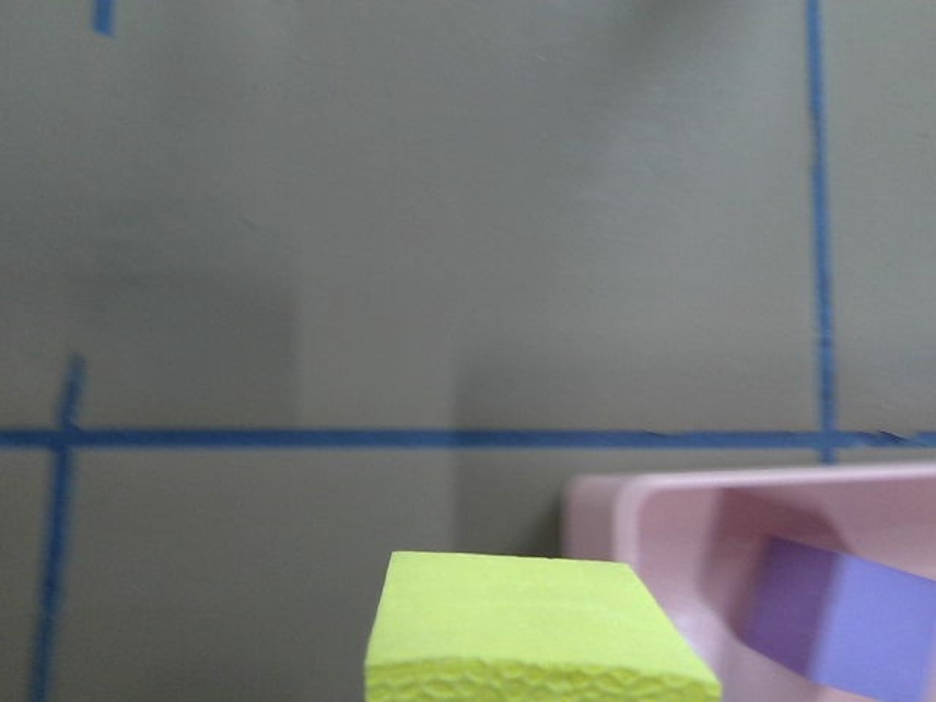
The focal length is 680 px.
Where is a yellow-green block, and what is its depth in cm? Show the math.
Pixel: (508, 644)
Edges: (375, 626), (673, 626)
Span in the image = 673 - 375 = 298 px
Physical span ≈ 6.4 cm
Distance = focal length * physical span / span in the image = 680 * 6.4 / 298 = 14.6 cm
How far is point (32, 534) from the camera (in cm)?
31.8
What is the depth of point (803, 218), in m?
0.40
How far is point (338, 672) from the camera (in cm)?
33.5
